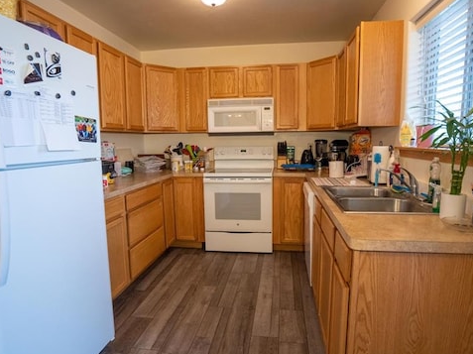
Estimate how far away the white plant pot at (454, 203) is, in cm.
117.3
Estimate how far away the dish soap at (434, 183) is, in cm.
146.7
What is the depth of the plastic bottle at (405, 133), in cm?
190.4
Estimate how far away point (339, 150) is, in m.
3.047
